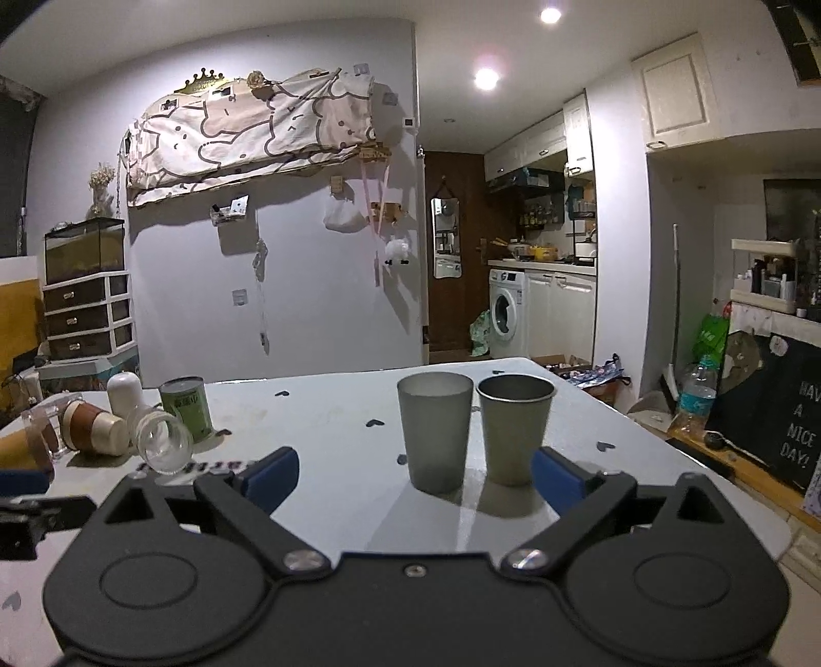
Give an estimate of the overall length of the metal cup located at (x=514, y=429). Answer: The actual length of the metal cup located at (x=514, y=429) is close to 12.0 centimeters.
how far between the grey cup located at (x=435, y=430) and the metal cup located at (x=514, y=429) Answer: From the grey cup located at (x=435, y=430) to the metal cup located at (x=514, y=429) it is 7.6 centimeters.
